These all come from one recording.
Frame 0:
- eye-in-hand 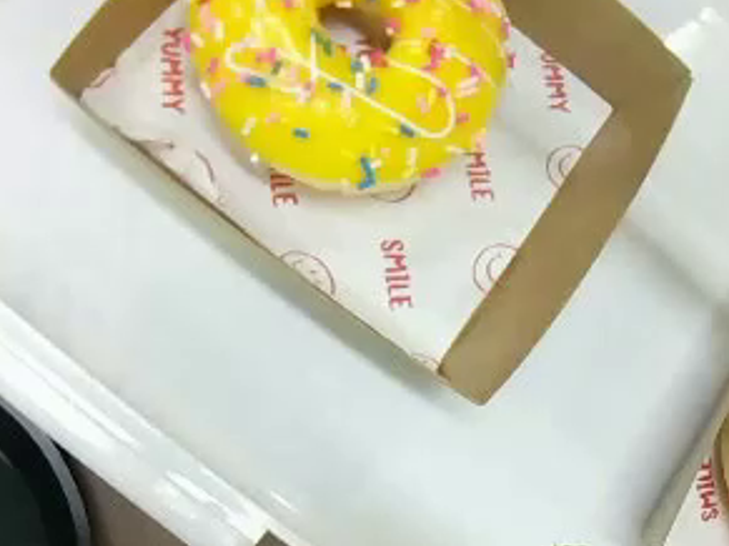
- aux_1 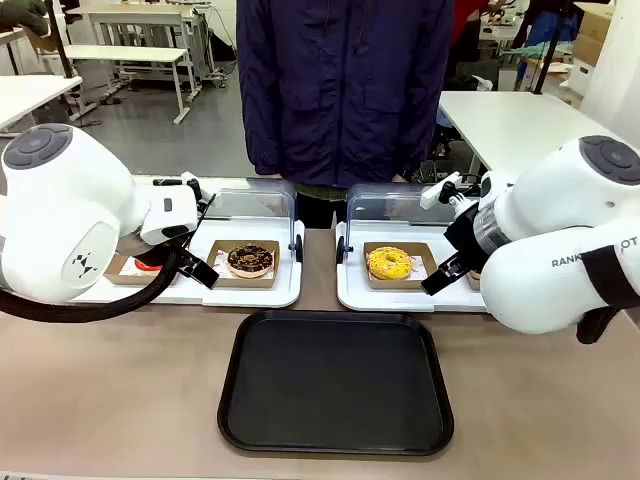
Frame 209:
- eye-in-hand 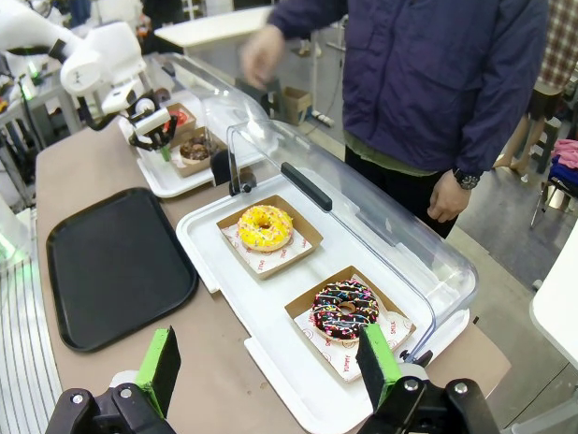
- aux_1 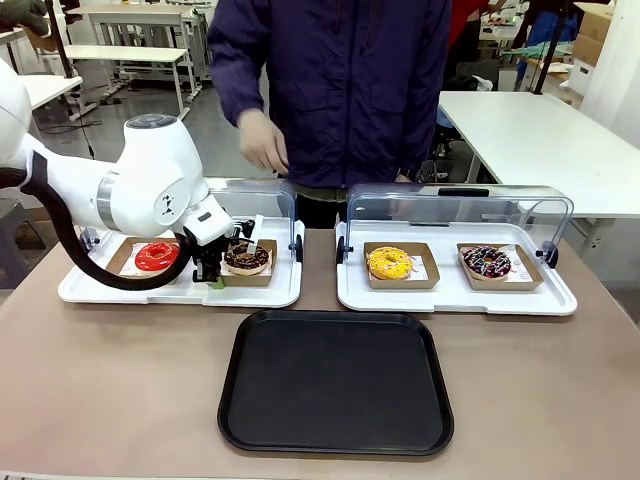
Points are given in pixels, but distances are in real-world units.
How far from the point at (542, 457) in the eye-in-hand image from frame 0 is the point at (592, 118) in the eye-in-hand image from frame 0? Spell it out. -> one hundred three millimetres
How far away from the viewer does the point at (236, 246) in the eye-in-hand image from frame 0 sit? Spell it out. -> two hundred fifty-five millimetres
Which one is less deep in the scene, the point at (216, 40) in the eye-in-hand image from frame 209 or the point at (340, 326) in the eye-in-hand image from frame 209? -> the point at (340, 326) in the eye-in-hand image from frame 209
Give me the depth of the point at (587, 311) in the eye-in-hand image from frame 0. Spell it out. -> two hundred sixty-two millimetres
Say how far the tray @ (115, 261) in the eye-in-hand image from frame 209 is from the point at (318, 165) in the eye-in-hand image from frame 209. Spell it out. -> four hundred fifteen millimetres
